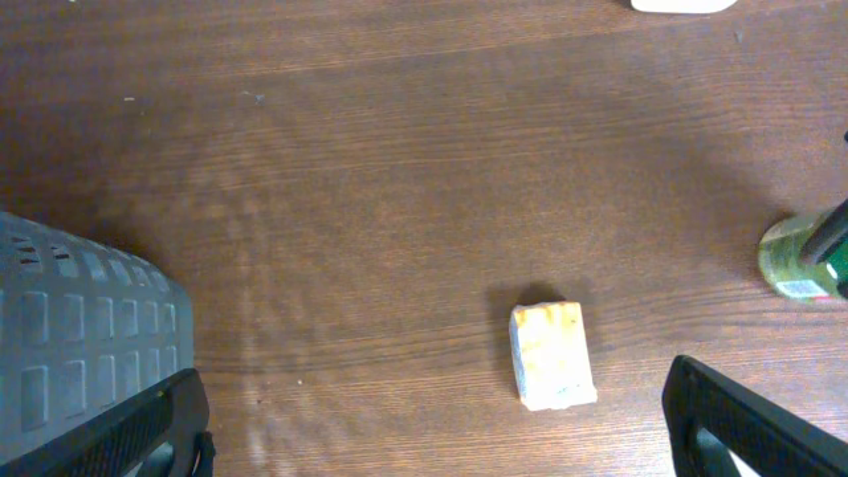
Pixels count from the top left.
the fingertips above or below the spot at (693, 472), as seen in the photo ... above
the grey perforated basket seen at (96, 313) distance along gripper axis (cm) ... 12.6
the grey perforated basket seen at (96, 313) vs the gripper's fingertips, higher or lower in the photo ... higher
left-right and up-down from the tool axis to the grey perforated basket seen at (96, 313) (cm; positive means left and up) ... [18.5, -7.1]
